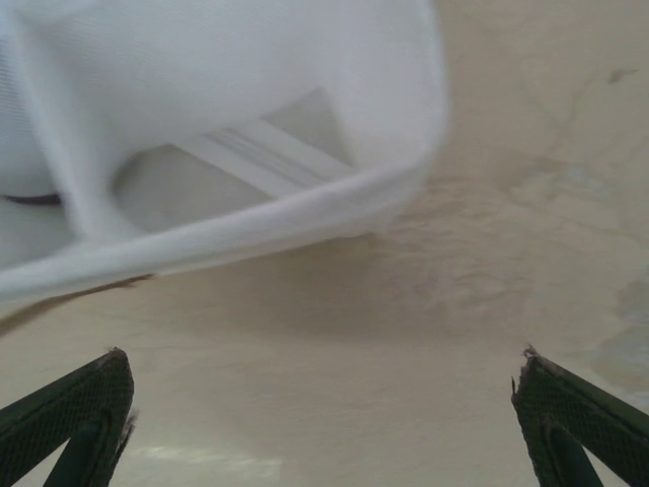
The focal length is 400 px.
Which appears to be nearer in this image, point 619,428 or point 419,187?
point 619,428

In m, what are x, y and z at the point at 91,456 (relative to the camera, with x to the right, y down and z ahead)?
(-0.047, 0.044, 0.081)

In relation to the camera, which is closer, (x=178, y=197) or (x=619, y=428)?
(x=619, y=428)

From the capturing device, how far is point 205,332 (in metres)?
0.167

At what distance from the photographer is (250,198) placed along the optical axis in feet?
0.584

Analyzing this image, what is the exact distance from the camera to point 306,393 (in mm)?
162

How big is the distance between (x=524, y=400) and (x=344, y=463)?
0.302 feet

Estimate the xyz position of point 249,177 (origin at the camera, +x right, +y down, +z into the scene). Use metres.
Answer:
(-0.033, -0.029, 0.180)

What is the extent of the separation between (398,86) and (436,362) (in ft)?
0.411

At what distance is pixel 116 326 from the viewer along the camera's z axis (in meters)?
0.167

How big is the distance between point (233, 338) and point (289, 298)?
0.093ft

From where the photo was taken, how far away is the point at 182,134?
0.183 m

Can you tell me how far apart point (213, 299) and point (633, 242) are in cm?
18.5

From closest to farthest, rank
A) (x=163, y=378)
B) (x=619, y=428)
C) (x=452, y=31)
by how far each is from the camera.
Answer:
(x=619, y=428) < (x=163, y=378) < (x=452, y=31)

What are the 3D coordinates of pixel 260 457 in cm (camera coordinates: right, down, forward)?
(-2.5, 8.6, 15.8)

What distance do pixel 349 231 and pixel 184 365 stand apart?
0.089m

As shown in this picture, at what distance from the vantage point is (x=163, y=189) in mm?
179

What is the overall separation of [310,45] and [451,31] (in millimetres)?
70

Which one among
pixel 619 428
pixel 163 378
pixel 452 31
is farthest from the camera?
pixel 452 31

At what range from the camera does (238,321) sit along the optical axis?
16.8 centimetres

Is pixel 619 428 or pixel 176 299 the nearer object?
pixel 619 428

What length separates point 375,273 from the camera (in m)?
0.172

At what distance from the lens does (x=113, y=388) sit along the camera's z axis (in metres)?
0.086
